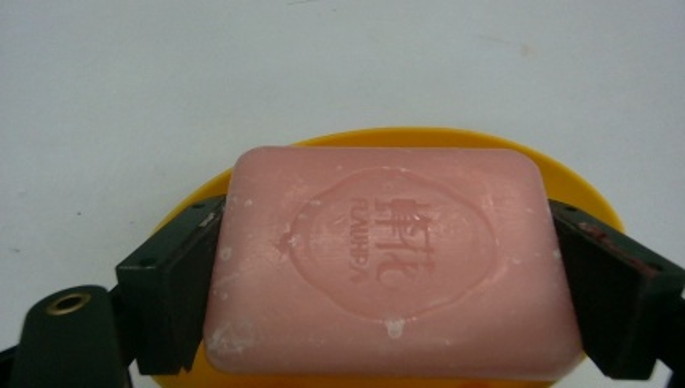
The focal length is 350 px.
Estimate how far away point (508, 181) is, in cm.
8.1
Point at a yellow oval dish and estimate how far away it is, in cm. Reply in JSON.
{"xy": [567, 186], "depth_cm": 15.8}
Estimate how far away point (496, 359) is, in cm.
6.6
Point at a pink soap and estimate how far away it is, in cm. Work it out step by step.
Position in the image: (388, 267)
Opposite edges: (216, 258), (560, 265)
Apparent size = sqrt((560 - 216)^2 + (265 - 258)^2) = 344 px
Actual size: about 7.3 cm
Depth = focal length * actual size / apparent size = 350 * 7.3 / 344 = 7.4 cm
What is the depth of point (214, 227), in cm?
7.9
